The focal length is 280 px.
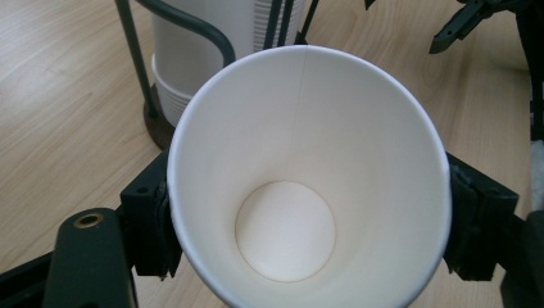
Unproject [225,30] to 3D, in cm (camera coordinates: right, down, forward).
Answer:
(-2.7, -7.1, 15.8)

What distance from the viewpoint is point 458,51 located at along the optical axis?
37.6 centimetres

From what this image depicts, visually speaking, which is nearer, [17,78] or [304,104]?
[304,104]

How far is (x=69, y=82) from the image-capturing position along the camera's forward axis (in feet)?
0.819

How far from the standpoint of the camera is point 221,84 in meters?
0.079

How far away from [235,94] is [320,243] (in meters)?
0.075

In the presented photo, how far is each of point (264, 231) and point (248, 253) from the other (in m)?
0.012

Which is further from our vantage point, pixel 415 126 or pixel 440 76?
pixel 440 76

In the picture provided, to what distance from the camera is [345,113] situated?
3.72 inches

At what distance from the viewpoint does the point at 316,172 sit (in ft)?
0.411

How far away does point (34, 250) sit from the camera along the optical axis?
18.2 cm

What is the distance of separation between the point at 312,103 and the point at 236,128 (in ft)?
0.090

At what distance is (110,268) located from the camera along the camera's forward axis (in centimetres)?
5.0

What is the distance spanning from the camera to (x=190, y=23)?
0.123 m

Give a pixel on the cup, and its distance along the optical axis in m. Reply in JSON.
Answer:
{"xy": [308, 167], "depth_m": 0.126}

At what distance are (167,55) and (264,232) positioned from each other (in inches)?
4.84

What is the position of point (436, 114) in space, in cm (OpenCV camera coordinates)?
(18.3, -4.4, 30.8)

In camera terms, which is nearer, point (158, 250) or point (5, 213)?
point (158, 250)
